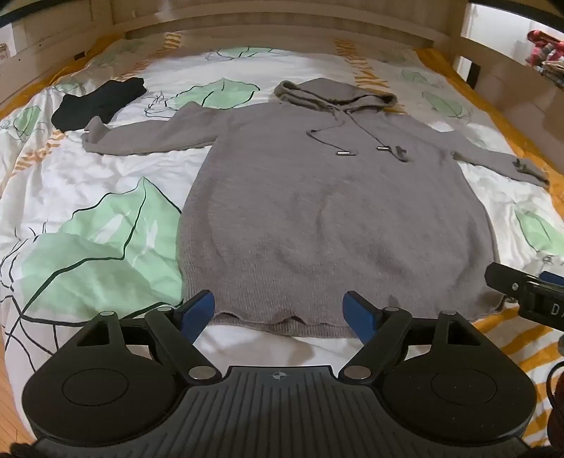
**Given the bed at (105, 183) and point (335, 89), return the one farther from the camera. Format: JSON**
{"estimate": "point (335, 89)"}

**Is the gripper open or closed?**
The gripper is open.

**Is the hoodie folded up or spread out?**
The hoodie is spread out flat with its sleeves stretched to the sides.

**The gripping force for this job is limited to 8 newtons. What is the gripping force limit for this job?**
8 newtons

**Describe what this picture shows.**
A grey hoodie is laid out on a bed with white, green and orange patterned bedding, seen from above a black robot gripper.

